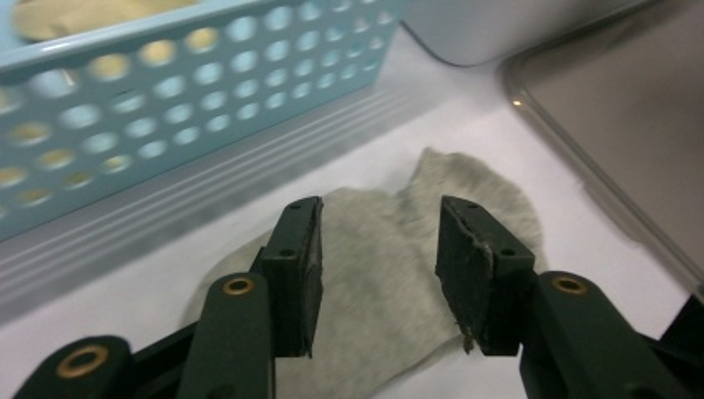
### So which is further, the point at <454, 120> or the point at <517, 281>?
The more distant is the point at <454, 120>.

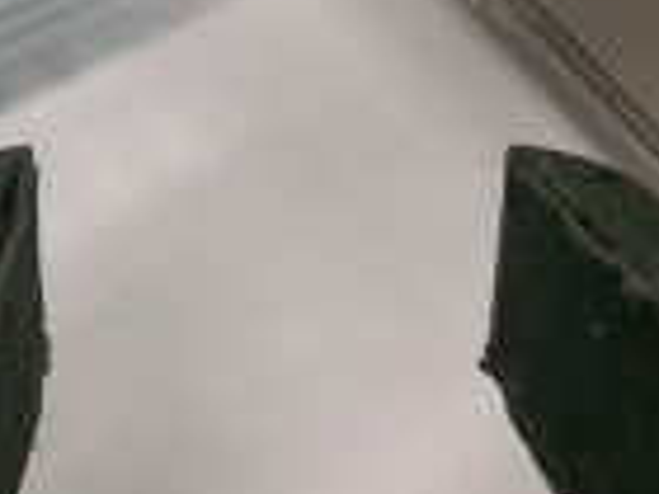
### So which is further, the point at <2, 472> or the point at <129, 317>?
The more distant is the point at <129, 317>.

